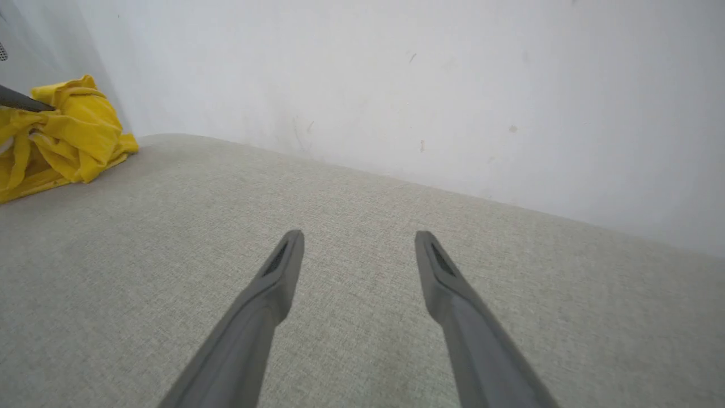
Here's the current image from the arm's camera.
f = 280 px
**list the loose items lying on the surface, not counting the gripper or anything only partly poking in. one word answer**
Cloth

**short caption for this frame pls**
Crumpled yellow fabric on a speckled grey surface

**Is it the surface at 235,363 or the garment at 67,132 that's farther from the camera? Reply in plain English.**
Comparing how far the surface at 235,363 and the garment at 67,132 are from the camera, the farther is the garment at 67,132.

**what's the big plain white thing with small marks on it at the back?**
It's a wall.

